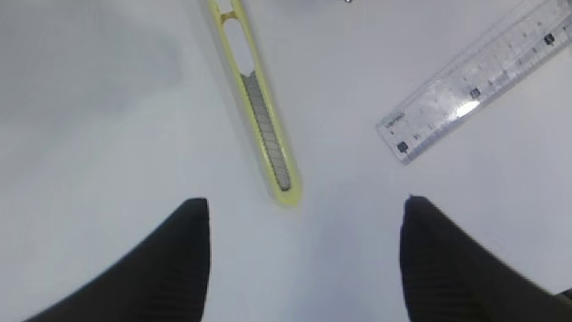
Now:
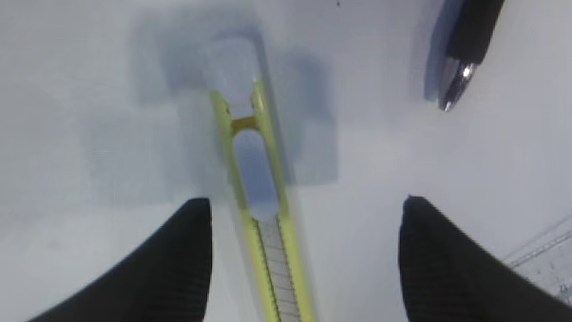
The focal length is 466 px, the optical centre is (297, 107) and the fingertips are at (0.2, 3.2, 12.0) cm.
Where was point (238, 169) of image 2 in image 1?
[228, 43]
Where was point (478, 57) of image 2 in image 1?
out of view
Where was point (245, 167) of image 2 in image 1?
[232, 41]
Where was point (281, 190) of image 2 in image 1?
[255, 56]
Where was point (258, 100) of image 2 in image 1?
[235, 1]
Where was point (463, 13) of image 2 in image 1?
out of view
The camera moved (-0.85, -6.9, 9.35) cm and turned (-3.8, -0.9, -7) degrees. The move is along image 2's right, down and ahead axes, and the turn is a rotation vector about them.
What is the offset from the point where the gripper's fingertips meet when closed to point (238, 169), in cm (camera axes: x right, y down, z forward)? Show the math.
In image 1: (228, 43)
Lens distortion: small
Corrected for the turn = (228, 43) rotated by (3.8, 0.9, 7) degrees = (245, 4)
Shift in y = 4 - 169 = -165 px
Pixels from centre = 4 - 107 = -103 px
Depth = (focal length · move down - pixels from centre · move ahead) / shift = (466 · (-6.9) - (-103) · 9.35) / (-165) = (-3215.4 - (-963.05)) / (-165) = -2252.35 / (-165) = 13.7 cm
Right of the camera = (x - centre x) · depth / focal length = (238 - 297) · 13.7 / 466 = -1.7 cm
Down from the camera = (y - centre y) · depth / focal length = (169 - 107) · 13.7 / 466 = 1.8 cm
From the fingertips = (right, down, depth) - fingertips = (-1.7, 1.8, 13.7) - (0.2, 3.2, 12.0) = (-1.9, -1.4, 1.7) cm
If I closed now, would that point be between the fingertips? no
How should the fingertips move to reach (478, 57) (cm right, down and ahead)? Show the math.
In image 1: out of view, so can't triangulate
Depth by eye ≈ 13.8 cm
Right of the camera = (x - centre x) · depth / focal length = (478 - 297) · 13.8 / 466 = 5.4 cm
Down from the camera = (y - centre y) · depth / focal length = (57 - 107) · 13.8 / 466 = -1.5 cm
From the fingertips = (right, down, depth) - fingertips = (5.4, -1.5, 13.8) - (0.2, 3.2, 12.0) = (5.2, -4.7, 1.8) cm
If I closed now, would that point be between the fingertips? no
